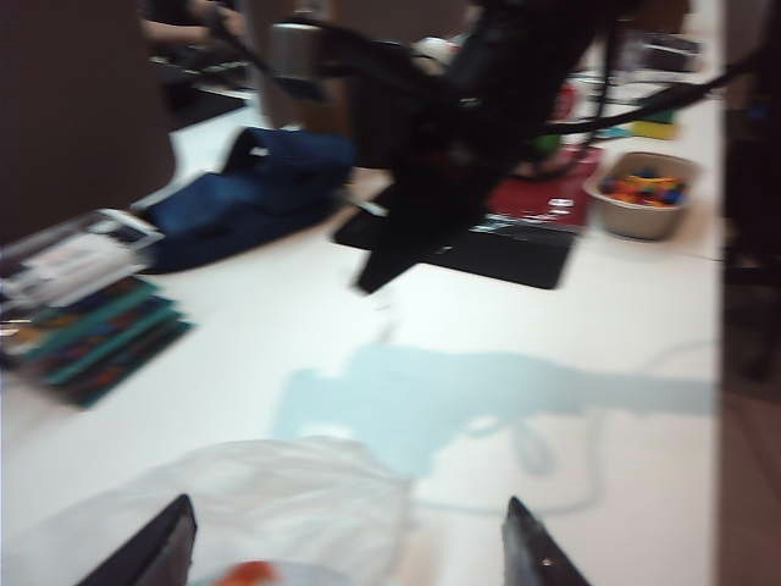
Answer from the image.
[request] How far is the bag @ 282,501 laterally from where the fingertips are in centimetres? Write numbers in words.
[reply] Eight centimetres to the left.
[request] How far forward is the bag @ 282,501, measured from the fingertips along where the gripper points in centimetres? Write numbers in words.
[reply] Twenty-one centimetres.
